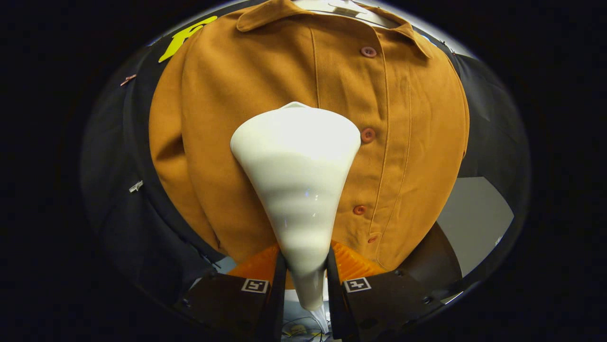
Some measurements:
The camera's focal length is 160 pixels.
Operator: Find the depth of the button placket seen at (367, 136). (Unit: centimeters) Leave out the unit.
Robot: 12.1
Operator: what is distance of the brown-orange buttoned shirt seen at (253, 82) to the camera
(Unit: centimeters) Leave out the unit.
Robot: 9.1
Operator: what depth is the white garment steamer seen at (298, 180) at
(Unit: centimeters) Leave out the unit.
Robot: 10.2
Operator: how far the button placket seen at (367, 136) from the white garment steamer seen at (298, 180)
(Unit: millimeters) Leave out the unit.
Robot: 74
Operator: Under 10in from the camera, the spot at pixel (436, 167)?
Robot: Yes.
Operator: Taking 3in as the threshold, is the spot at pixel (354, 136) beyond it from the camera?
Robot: Yes.
